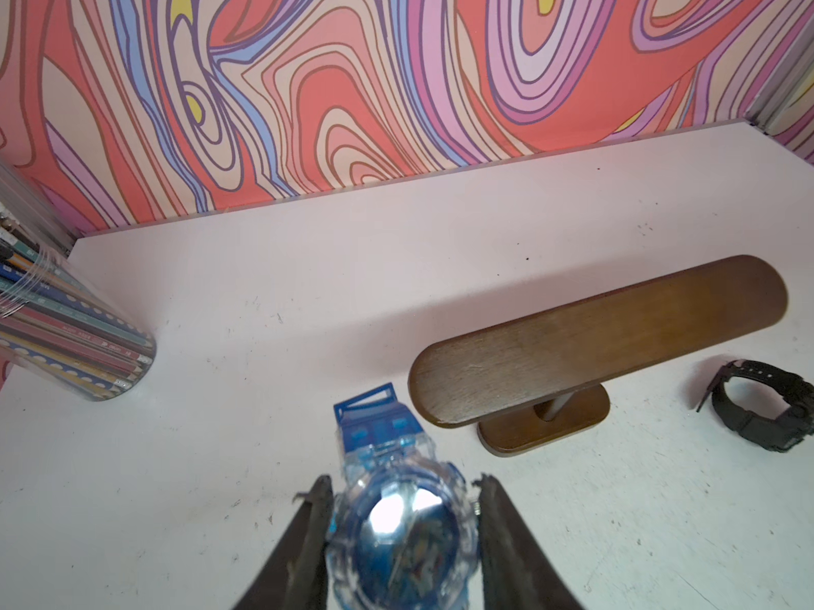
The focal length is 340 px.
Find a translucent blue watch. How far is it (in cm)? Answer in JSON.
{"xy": [404, 525], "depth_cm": 8.0}
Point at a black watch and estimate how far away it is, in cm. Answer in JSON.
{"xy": [779, 433], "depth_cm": 28.0}
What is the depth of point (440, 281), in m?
0.434
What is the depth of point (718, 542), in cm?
26.8
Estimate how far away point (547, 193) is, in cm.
52.1
